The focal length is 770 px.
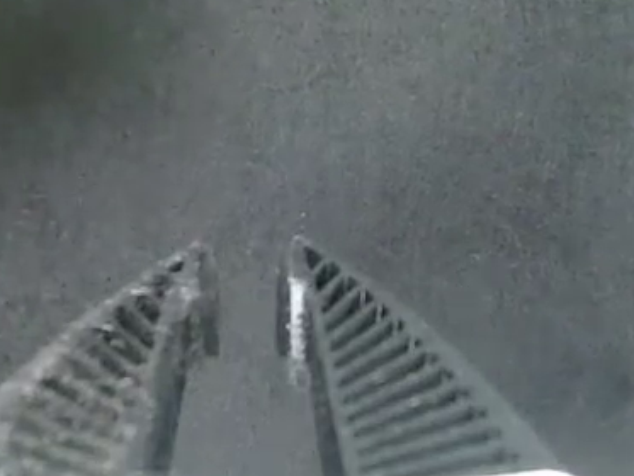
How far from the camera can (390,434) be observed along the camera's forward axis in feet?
0.315

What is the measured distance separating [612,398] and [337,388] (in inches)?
6.42

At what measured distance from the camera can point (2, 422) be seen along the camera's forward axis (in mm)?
86

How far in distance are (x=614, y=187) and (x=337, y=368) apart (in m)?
0.164

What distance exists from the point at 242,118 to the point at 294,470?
0.315 feet

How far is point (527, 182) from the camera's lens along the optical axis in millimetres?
235

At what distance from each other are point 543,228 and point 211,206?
0.329 feet

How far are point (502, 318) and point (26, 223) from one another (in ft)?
0.446

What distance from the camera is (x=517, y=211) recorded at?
23.4 cm

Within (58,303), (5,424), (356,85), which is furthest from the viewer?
(356,85)

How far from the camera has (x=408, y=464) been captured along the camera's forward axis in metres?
0.092

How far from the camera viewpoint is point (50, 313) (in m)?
0.197

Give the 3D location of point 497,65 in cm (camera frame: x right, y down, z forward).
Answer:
(5.5, -5.2, 23.3)

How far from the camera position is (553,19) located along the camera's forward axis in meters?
0.239

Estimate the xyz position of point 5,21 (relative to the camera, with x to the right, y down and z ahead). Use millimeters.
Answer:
(-81, -56, 194)

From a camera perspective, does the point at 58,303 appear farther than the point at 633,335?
No

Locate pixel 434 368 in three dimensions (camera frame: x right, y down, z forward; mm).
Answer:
(15, 17, 104)

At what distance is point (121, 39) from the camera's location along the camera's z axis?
0.664 ft

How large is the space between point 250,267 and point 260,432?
44 mm

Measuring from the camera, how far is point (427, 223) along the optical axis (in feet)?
0.741

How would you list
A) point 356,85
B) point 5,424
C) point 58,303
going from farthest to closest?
point 356,85 > point 58,303 > point 5,424

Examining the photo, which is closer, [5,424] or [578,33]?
[5,424]

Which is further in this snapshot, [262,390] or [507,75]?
[507,75]
